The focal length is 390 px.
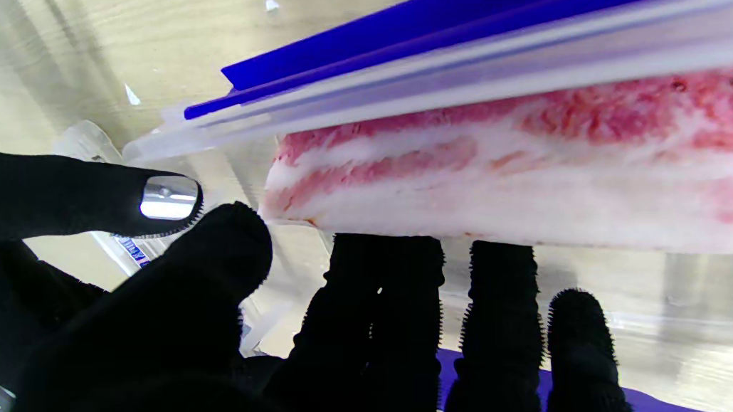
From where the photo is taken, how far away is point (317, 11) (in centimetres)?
13.6

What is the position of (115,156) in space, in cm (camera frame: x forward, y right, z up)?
(25.8, -17.1, 3.3)

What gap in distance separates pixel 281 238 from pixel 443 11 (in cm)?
14.5

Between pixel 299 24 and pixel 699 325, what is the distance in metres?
0.173

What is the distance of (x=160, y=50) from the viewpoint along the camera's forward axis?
18.5cm

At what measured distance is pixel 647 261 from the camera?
12.9 centimetres

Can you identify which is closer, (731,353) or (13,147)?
(731,353)

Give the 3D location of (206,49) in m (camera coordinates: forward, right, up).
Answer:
(0.170, -0.071, 0.069)

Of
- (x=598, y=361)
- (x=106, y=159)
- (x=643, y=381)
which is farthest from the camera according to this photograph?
(x=106, y=159)

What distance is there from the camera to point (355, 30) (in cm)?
13.1

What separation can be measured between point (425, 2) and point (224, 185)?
147mm

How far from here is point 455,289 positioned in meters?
0.175

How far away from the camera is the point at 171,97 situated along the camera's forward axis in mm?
198

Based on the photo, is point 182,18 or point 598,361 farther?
point 182,18

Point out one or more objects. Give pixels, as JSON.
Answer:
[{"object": "bacon slab", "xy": [526, 164]}, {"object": "container wall", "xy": [456, 71]}]

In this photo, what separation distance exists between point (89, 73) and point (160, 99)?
0.062m

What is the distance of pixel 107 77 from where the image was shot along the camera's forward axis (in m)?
0.217

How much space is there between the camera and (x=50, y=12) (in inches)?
8.32
